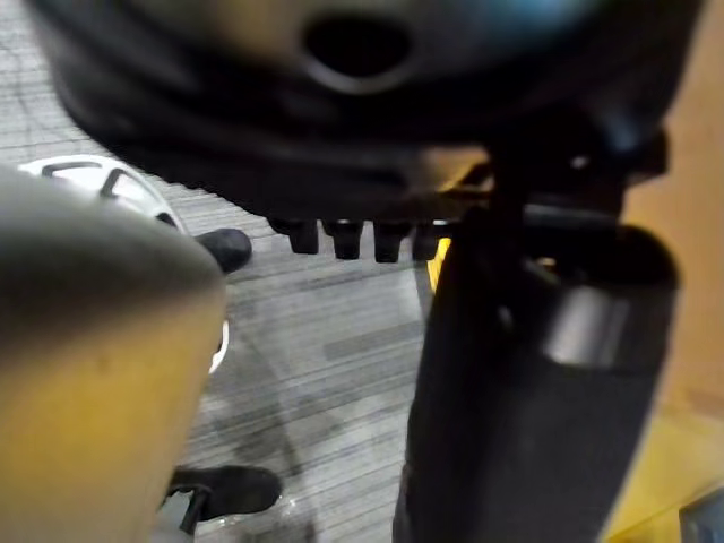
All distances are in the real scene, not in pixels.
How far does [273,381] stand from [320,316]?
0.14 meters

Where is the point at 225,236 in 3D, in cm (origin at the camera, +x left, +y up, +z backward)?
(24.1, 8.4, -53.8)

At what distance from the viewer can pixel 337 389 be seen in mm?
632

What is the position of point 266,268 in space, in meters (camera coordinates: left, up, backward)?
(0.192, 0.037, -0.588)

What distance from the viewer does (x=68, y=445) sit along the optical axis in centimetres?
9.8

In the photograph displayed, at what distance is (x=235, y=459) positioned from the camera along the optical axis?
599mm

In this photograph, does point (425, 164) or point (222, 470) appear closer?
point (425, 164)

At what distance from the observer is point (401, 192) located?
0.192 feet

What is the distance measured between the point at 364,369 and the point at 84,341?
0.55 metres

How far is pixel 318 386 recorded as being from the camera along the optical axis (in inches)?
24.54

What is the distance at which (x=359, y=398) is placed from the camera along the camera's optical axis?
64.4 cm

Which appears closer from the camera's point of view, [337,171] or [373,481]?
[337,171]

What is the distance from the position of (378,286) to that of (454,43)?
599mm

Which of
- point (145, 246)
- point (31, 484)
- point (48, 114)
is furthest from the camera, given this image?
point (48, 114)

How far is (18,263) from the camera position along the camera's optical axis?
0.355 ft

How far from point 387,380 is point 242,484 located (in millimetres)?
290

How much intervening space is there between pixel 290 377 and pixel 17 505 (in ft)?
1.77

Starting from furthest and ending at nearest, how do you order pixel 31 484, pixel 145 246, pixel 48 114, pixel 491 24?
1. pixel 48 114
2. pixel 145 246
3. pixel 31 484
4. pixel 491 24

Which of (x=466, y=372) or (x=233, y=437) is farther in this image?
(x=233, y=437)

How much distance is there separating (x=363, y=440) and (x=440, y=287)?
0.66 meters

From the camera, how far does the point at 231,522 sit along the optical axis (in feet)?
1.87

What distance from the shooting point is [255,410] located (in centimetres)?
60.0

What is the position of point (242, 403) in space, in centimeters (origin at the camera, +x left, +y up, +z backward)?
(23.6, -19.9, -59.4)
